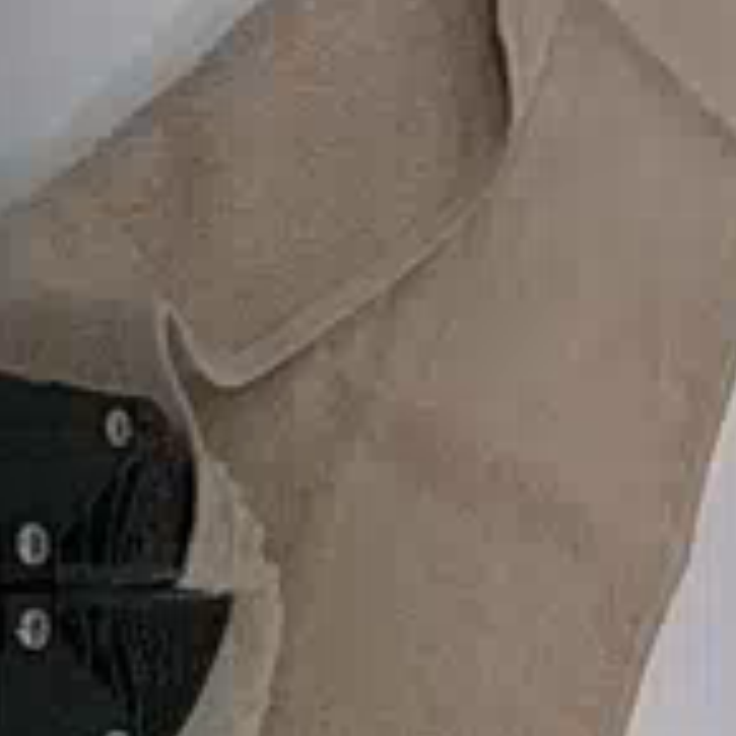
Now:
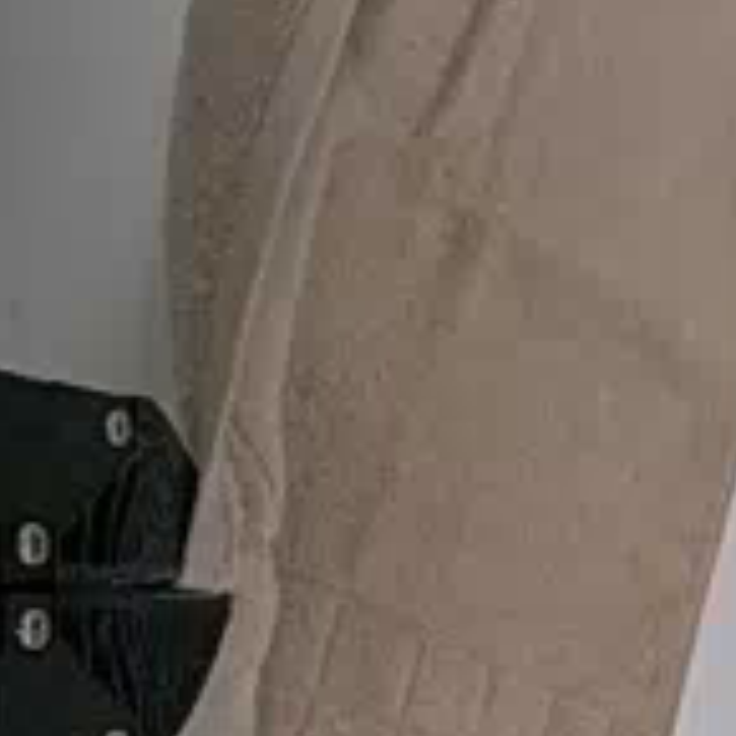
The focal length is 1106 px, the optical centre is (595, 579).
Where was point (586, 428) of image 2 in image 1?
[606, 395]
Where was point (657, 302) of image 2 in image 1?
[658, 271]
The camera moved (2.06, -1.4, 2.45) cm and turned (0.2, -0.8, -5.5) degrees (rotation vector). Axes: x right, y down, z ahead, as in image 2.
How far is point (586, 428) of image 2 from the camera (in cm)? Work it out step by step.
In image 1: (606, 395)
Lens distortion: small
With the camera's turn undone = (606, 395) rotated by (-0.2, 0.8, 5.5) degrees = (639, 402)
Shift in x = 639 − 586 = 53 px
Pixels from centre = 639 − 595 = 44 px
Depth = (focal length × move right − pixels from centre × move ahead) / shift = (1106 × 2.06 − 44 × 2.45) / 53 = (2278.36 − 107.8) / 53 = 2170.56 / 53 = 41.0 cm
